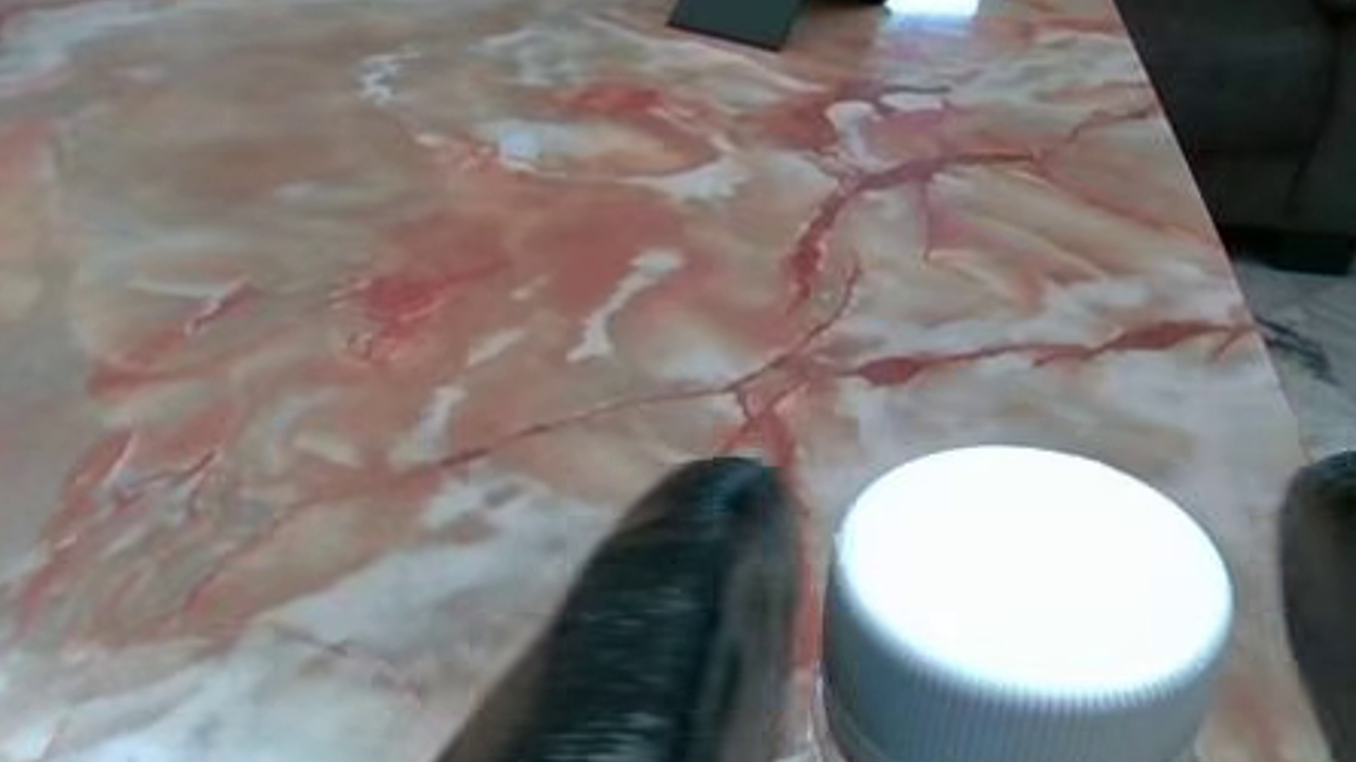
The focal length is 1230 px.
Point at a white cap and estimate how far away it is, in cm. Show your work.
Location: (1025, 601)
Edges: (826, 616), (1211, 680)
Span in the image = √((1211 - 826)² + (680 - 616)²) = 390 px
Actual span ≈ 2.7 cm
Depth = focal length × actual span / span in the image = 1230 × 2.7 / 390 = 8.5 cm
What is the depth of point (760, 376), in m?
0.349
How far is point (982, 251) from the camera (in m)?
0.421
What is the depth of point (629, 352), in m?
0.354
